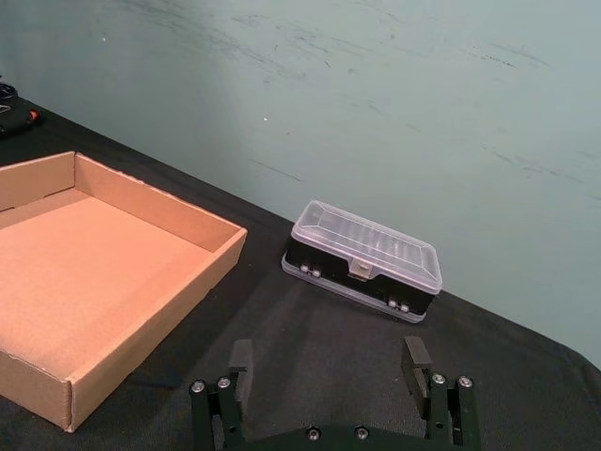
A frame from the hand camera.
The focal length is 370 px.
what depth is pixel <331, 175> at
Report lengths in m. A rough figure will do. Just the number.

0.72

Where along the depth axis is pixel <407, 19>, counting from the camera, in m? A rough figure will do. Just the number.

0.58

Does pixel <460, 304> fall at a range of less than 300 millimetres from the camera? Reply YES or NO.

NO

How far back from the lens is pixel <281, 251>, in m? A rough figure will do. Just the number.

0.41

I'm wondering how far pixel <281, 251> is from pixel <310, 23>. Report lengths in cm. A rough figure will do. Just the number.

44

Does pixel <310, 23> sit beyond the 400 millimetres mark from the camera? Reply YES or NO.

YES

